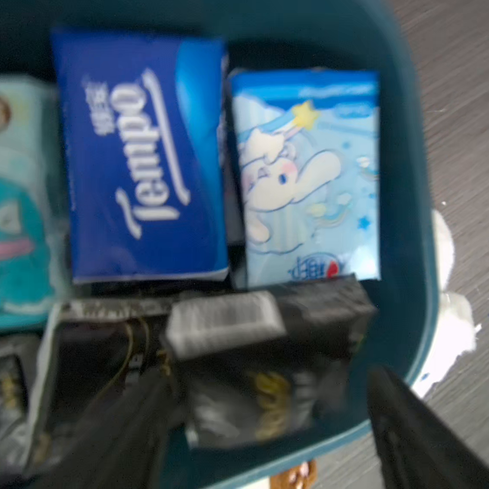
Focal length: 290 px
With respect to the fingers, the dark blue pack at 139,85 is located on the left.
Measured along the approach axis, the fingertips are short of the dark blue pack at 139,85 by 3 centimeters.
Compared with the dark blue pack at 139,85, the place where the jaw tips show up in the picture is lower.
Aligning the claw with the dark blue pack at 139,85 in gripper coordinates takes 4 centimeters to the left and 8 centimeters up.
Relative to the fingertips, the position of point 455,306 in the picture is higher.
